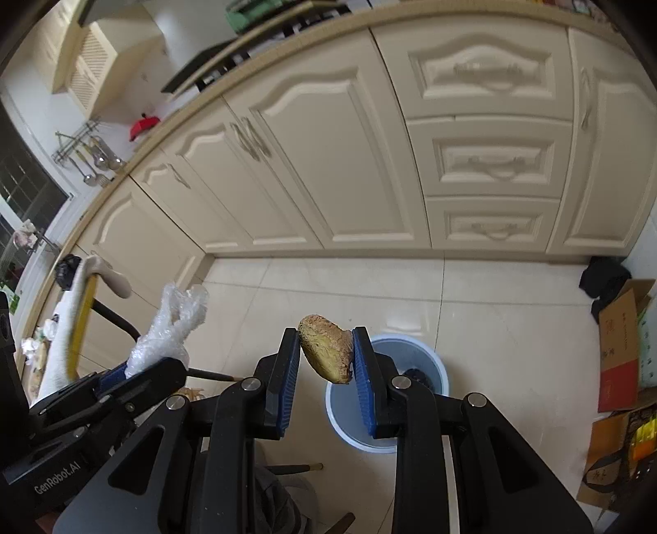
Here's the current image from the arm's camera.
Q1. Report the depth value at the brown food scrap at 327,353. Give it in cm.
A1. Depth: 11.5 centimetres.

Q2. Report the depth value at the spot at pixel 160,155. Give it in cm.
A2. Depth: 76.8 centimetres.

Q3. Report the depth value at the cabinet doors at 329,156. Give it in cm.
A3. Depth: 62.1 centimetres.

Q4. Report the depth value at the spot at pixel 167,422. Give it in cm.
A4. Depth: 5.5 centimetres.

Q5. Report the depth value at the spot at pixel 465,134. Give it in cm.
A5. Depth: 43.0 centimetres.

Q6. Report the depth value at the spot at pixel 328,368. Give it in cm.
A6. Depth: 11.4 centimetres.

